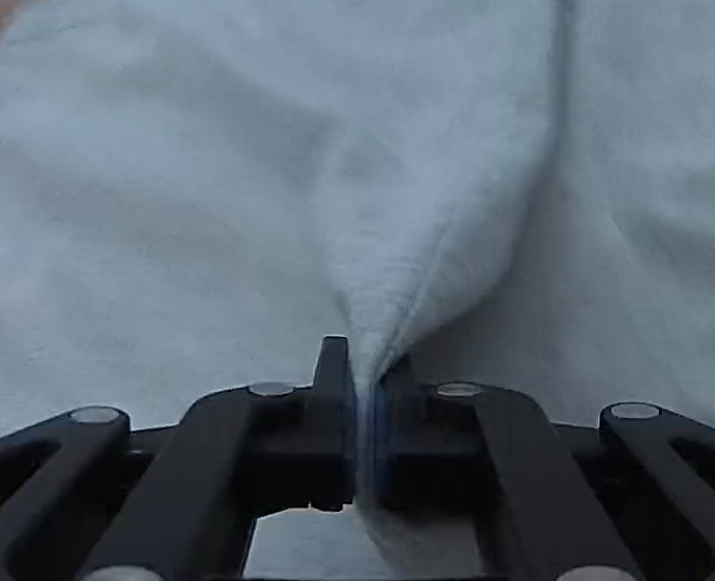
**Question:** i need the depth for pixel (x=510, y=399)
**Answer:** 3.9 inches

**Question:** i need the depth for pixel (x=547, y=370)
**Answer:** 6.4 inches

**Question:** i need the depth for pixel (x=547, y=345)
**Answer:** 6.5 inches

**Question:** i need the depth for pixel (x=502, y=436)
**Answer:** 3.5 inches

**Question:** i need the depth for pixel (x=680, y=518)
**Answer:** 2.7 inches

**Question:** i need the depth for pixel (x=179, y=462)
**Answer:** 3.2 inches

